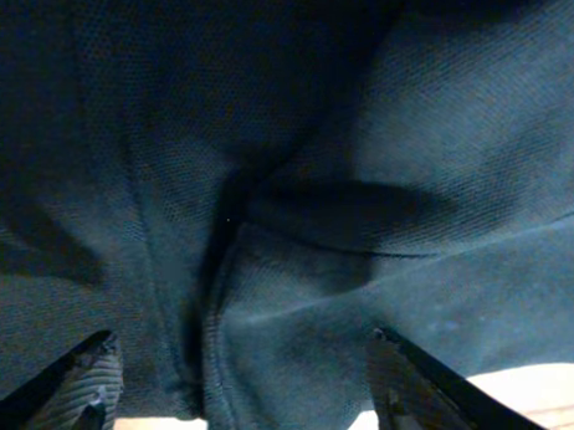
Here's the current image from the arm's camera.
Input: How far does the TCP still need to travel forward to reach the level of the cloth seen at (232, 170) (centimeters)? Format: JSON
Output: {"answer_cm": 2.3}
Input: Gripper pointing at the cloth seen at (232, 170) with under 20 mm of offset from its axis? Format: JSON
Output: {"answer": false}
